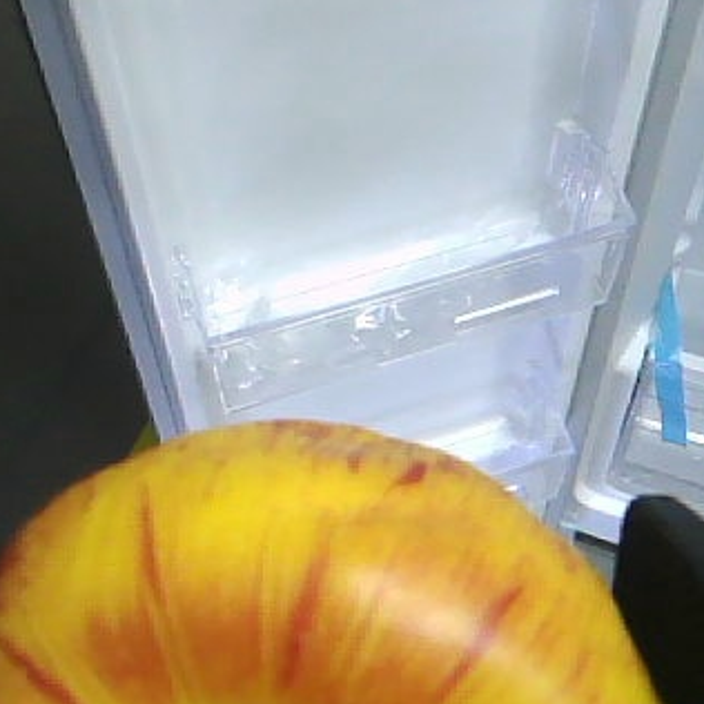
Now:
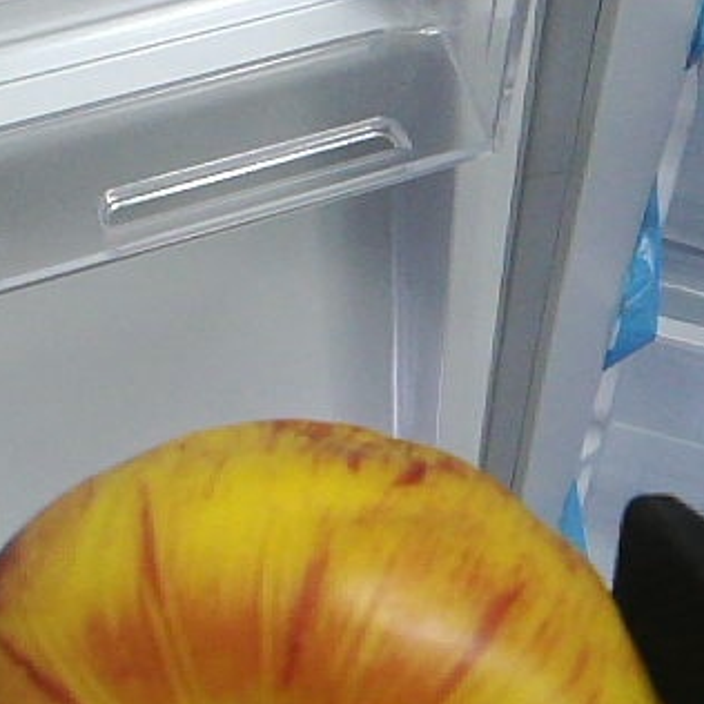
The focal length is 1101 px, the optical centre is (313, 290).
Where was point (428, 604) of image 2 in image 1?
moved
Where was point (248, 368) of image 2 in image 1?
[479, 27]
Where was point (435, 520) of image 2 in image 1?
moved
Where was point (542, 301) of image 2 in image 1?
[689, 20]
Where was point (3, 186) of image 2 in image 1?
out of view
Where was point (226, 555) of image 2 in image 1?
moved
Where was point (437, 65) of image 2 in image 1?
out of view
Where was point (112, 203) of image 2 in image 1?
out of view
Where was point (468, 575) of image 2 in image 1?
moved
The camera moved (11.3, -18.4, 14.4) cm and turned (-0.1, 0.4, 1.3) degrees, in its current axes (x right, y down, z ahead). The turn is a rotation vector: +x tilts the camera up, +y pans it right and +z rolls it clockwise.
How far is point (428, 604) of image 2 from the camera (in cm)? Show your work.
In image 1: it moved, so can't triangulate
Estimated depth ≈ 8.8 cm
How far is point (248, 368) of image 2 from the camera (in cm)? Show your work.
In image 1: (479, 27)
Lens distortion: small
Corrected for the turn = (479, 27) rotated by (0.1, -0.4, -1.3) degrees = (465, 22)
Shift in y = 22 - 368 = -346 px
Pixels from centre = 22 - 290 = -268 px
Depth = (focal length * move down - pixels from centre * move ahead) / shift = (1101 * (-18.4) - (-268) * 14.4) / (-346) = (-20258.4 - (-3859.2)) / (-346) = -16399.2 / (-346) = 47.4 cm
